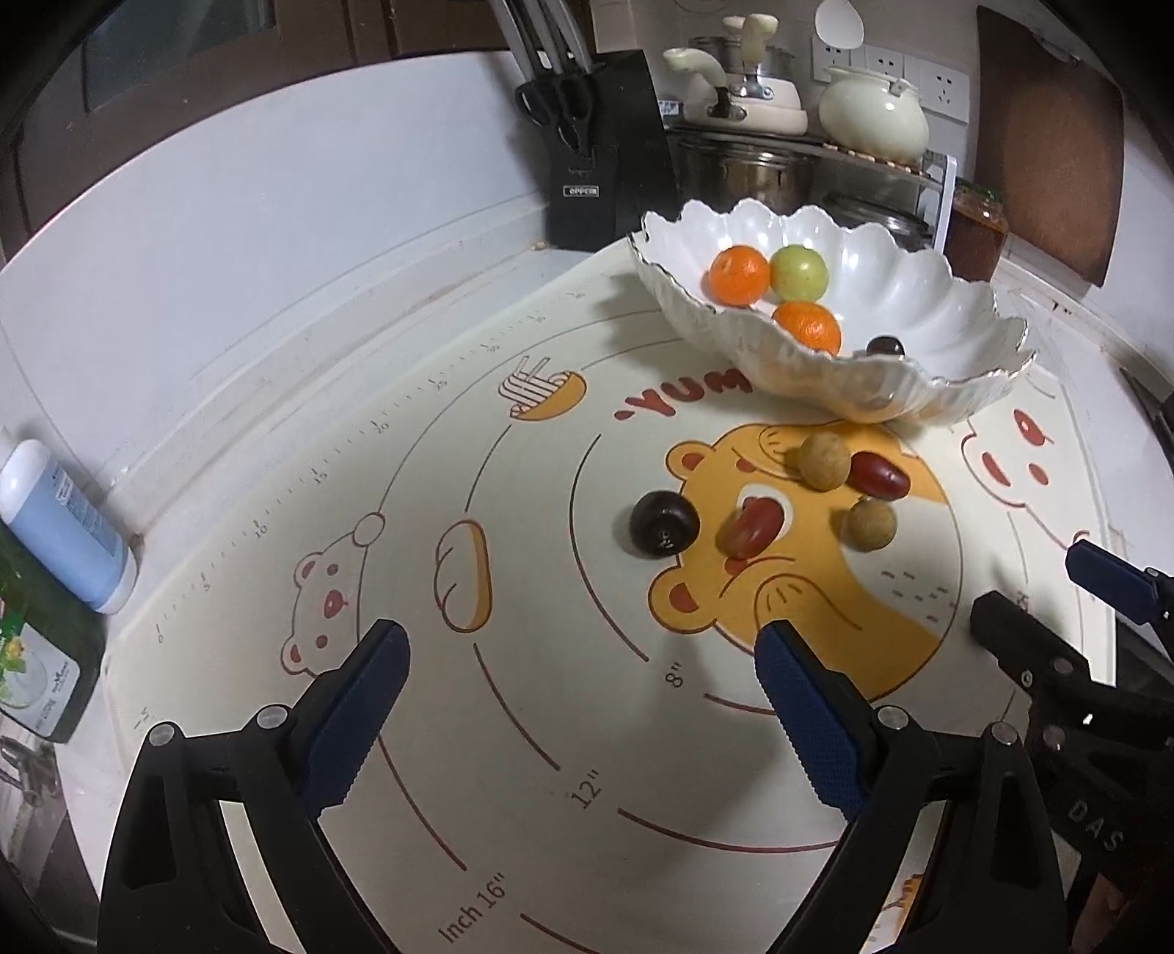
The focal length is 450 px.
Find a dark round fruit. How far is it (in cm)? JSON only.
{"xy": [662, 525], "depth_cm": 16.8}
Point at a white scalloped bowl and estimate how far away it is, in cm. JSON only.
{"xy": [882, 385], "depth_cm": 15.5}
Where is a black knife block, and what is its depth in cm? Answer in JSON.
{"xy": [601, 197], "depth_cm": 37.7}
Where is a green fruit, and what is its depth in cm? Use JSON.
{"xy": [800, 276], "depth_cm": 26.9}
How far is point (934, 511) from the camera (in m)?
0.177
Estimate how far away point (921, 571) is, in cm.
15.8
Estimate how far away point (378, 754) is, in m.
0.134
